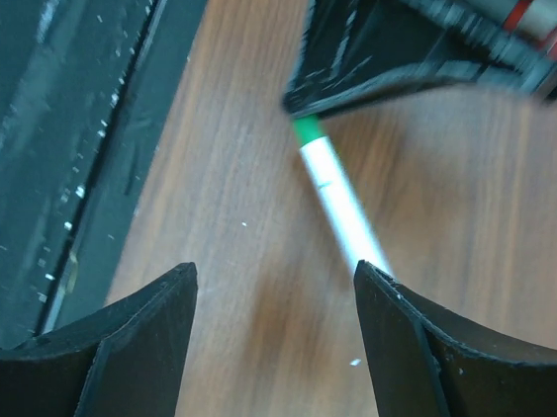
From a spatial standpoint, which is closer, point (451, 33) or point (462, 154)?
point (451, 33)

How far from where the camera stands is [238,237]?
0.822 ft

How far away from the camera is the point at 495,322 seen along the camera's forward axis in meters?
0.24

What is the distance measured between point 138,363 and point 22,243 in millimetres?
205

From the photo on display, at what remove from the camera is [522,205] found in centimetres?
25.6

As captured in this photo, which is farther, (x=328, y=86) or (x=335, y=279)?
(x=335, y=279)

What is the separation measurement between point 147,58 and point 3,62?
95 millimetres

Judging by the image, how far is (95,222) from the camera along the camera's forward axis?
0.25 meters

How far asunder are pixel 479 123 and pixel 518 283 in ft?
0.36

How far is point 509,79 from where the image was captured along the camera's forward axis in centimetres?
12.1

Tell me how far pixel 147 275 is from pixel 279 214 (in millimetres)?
92

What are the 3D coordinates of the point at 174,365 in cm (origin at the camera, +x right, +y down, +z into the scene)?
(-3.2, 4.9, 11.8)

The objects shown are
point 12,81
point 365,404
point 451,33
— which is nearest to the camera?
point 451,33

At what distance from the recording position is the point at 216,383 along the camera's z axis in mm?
235

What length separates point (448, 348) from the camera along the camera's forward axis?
7.1 centimetres

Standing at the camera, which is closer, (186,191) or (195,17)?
(186,191)

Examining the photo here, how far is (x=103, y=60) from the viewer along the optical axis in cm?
26.7

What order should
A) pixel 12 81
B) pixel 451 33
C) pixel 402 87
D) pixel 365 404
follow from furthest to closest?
pixel 12 81, pixel 365 404, pixel 402 87, pixel 451 33

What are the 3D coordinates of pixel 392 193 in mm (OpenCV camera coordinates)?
(75, -10, 257)

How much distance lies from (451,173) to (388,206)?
0.160ft

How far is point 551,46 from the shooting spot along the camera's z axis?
112 millimetres

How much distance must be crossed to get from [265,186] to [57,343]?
0.19 metres

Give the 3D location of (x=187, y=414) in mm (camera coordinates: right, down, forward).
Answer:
(-56, 126, 232)
